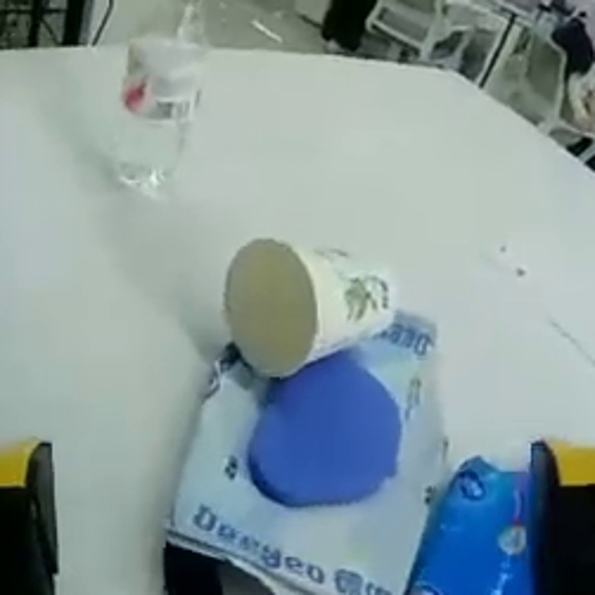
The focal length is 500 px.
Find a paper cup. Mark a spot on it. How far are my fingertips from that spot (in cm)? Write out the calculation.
Where the fingertips would meet: pixel (331, 436), depth ≈ 12.8 cm
Paper cup: pixel (304, 304), depth ≈ 23.4 cm
Ahead = object depth − fingertip depth = 23.4 − 12.8 = 10.6 cm
Right of the fingertips ≈ -0.4 cm
Down from the fingertips ≈ -2.1 cm
Distance = √(ahead² + right² + down²) = √(10.6² + (-0.4)² + (-2.1)²) = 10.8 cm
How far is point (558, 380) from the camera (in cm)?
35.8
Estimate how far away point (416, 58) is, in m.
2.804
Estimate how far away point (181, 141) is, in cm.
37.4
